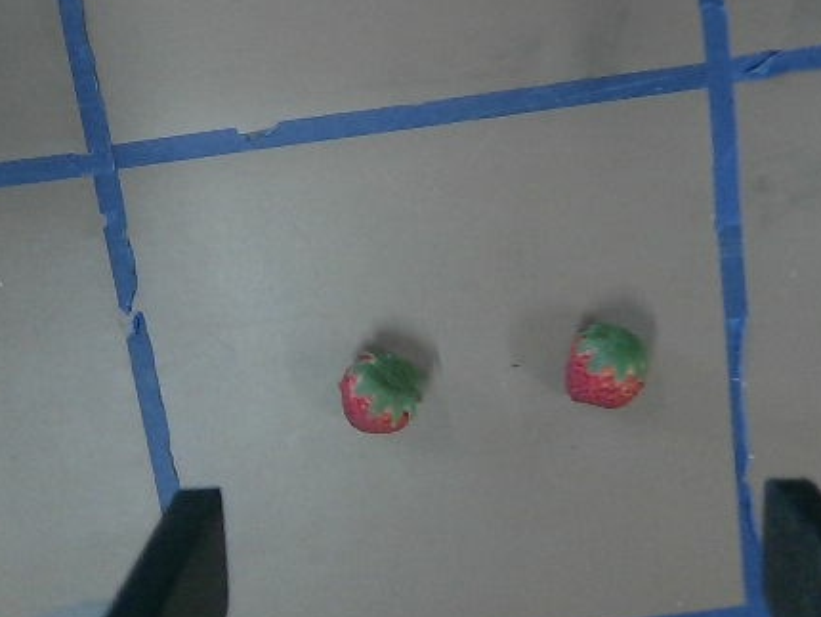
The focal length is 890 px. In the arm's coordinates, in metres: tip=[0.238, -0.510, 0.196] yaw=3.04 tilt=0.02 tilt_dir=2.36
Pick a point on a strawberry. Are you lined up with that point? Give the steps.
Strawberry: pixel (606, 365)
Going straight down, the gripper lands at: (446, 270)
Offset right in the image ≈ 0.059 m
Offset up in the image ≈ -0.033 m
Image right, in the arm's axes = (cos(yaw), sin(yaw)) = (cos(3.04), sin(3.04)) = (-0.995, 0.101)
Image up, in the arm's axes = (-sin(yaw), cos(yaw)) = (-0.101, -0.995)
Move = offset right · image right + offset up · image up = 0.059 · (-0.995, 0.101) + (-0.033) · (-0.101, -0.995) = (-0.055, 0.039) m
New position = tip + move = (0.238, -0.510) + (-0.055, 0.039) = (0.183, -0.471) m
Length of the move = √((-0.055)² + 0.039²) = 0.067 m
Lined up (within 0.02 m)? 0.067 ≥ 0.02, so no
